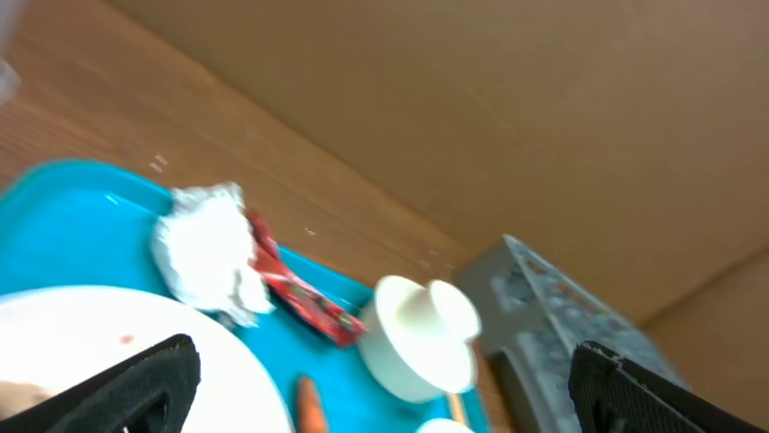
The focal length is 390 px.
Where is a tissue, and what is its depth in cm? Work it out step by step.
Position in the image: (207, 245)
Opposite edges: (160, 271), (256, 245)
Size in pixels = √((256 − 160)² + (271 − 245)²) = 99 px
Actual size ≈ 6.8 cm
Distance = focal length × actual size ÷ size in pixels = 390 × 6.8 ÷ 99 = 26.8 cm
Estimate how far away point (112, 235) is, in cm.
26.1
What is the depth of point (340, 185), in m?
0.568
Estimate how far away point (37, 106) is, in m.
0.299
